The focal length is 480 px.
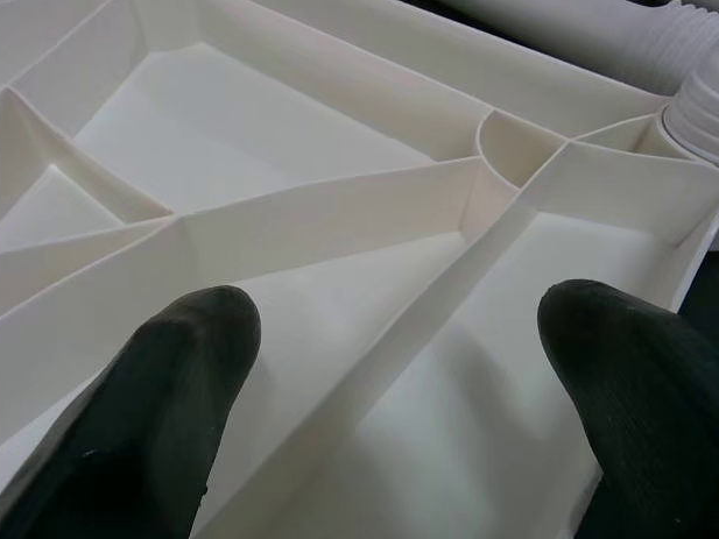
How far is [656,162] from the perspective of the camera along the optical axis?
148 mm

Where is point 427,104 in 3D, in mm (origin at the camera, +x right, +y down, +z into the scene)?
(27, -66, 189)

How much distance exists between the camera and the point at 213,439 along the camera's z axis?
8.0 cm

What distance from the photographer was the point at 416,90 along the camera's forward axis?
0.19 metres

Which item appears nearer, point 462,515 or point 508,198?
point 462,515

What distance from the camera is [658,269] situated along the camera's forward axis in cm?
15.9

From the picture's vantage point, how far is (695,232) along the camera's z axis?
15.3cm

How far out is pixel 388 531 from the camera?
11.5 centimetres

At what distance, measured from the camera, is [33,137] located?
18.0cm

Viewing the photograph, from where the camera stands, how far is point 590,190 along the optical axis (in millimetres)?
165

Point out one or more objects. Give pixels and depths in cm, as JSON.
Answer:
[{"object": "inner ribs", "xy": [367, 212], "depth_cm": 16.0}]

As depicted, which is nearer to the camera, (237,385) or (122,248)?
(237,385)

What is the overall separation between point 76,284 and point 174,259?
2.6 cm

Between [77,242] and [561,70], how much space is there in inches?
6.90

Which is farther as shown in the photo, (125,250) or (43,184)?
(43,184)

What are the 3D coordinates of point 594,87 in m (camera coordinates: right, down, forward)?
(0.088, -0.068, 0.177)

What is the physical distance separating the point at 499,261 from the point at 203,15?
7.54 inches
